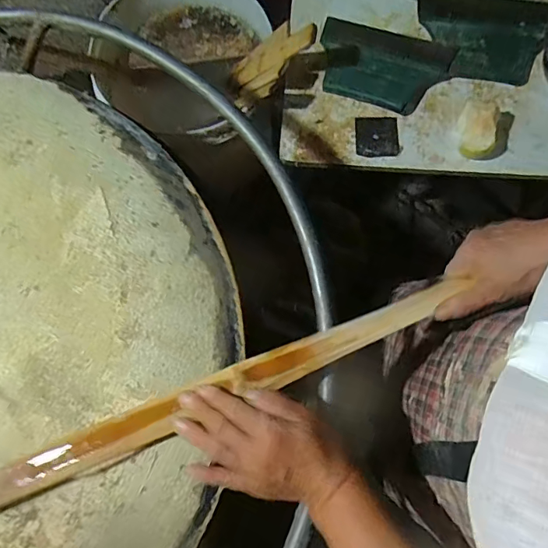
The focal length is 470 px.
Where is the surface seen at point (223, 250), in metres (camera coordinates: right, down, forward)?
(-0.051, -0.024, 0.478)

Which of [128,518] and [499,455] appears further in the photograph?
[128,518]

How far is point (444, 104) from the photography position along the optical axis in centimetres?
68.8

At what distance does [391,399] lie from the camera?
93.2 cm

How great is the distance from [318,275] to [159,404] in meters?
0.200

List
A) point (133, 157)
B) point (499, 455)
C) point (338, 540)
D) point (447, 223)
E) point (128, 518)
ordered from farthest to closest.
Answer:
point (447, 223)
point (133, 157)
point (128, 518)
point (338, 540)
point (499, 455)

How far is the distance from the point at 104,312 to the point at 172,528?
211 mm

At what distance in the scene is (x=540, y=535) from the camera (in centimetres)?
18.4

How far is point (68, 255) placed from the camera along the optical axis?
0.480 m

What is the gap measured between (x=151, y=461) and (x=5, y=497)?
0.434ft

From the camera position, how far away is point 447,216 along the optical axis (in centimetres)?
129.7

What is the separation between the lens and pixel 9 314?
469 millimetres

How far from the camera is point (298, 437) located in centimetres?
39.7

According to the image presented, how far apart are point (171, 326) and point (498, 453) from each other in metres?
0.323

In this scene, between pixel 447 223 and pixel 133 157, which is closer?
pixel 133 157

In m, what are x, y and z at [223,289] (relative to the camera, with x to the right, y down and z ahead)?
(-0.051, 0.015, 0.471)

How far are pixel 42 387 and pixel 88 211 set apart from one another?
18.0cm

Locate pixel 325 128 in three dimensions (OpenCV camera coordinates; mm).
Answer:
(75, -211, 683)

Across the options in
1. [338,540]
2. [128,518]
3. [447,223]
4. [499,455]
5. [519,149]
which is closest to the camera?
[499,455]

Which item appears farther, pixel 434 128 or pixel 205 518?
pixel 434 128

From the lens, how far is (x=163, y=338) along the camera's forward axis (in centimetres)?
46.4

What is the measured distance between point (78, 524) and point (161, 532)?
7.6 centimetres

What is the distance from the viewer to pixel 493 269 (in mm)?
421
